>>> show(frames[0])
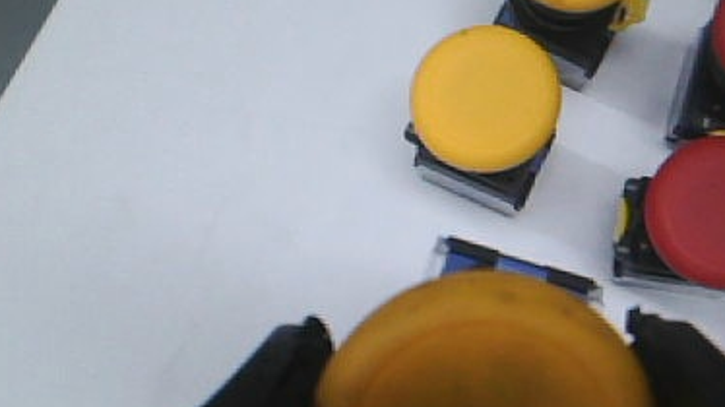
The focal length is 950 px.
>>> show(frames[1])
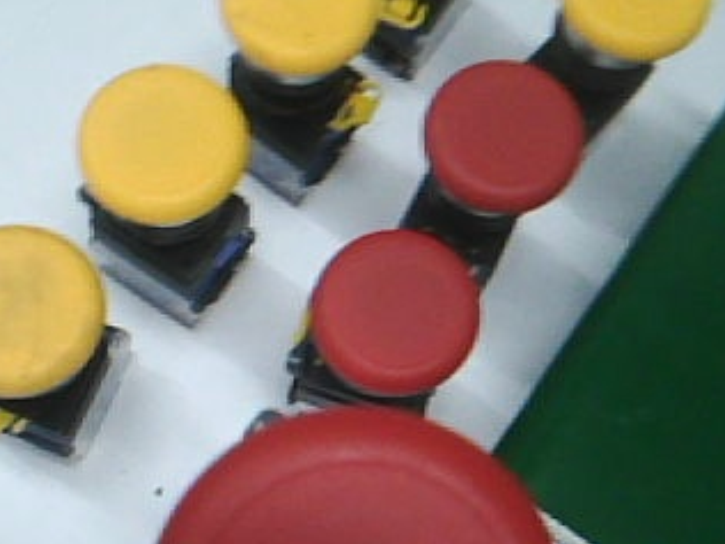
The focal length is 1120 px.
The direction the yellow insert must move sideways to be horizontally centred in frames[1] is right.
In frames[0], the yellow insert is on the right.
